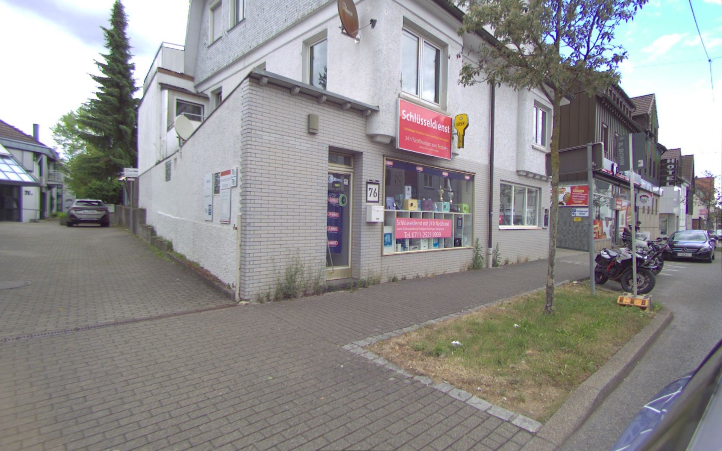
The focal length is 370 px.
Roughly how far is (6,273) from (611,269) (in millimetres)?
13355

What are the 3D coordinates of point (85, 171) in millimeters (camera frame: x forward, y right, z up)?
(19917, -14412, 2574)

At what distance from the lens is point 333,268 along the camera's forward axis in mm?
7300

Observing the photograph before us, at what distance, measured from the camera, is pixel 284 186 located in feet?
20.3

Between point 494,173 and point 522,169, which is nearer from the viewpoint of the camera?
point 494,173

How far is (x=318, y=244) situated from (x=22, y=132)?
39267mm

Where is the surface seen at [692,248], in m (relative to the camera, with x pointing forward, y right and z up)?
(17.12, 15.40, -1.21)

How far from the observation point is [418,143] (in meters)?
8.20

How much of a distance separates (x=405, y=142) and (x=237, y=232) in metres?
3.91

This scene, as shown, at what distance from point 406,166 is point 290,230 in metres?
3.38

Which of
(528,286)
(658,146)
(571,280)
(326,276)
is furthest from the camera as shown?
(658,146)

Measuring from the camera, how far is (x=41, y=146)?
28.1 m

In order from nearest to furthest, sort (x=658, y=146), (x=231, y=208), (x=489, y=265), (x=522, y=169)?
(x=231, y=208) < (x=489, y=265) < (x=522, y=169) < (x=658, y=146)

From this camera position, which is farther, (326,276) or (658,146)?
(658,146)

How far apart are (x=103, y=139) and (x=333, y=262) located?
18901mm

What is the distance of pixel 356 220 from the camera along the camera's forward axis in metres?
7.65

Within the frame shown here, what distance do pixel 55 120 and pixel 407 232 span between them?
51.4m

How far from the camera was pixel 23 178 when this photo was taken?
2376 cm

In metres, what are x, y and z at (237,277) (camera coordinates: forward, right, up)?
(5.94, -1.89, -0.87)

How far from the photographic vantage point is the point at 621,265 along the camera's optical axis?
8784 mm

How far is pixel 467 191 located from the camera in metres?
10.8

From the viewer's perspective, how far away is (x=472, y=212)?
10.6 metres

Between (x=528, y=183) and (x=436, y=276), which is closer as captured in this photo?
(x=436, y=276)
